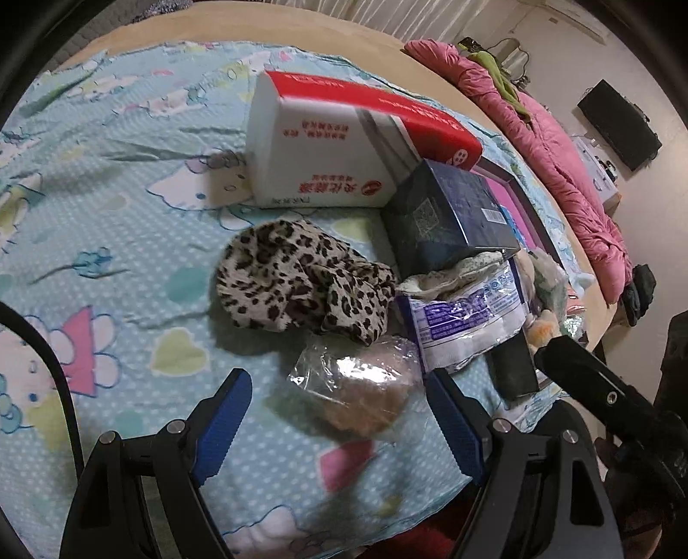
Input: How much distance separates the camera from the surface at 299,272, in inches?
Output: about 4.9in
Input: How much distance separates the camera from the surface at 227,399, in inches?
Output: about 3.2in
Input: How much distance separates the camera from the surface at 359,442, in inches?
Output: about 4.8in
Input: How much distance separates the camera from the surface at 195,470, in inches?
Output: about 2.0in
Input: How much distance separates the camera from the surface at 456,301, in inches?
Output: about 5.7in
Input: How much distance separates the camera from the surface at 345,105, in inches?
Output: about 5.0in
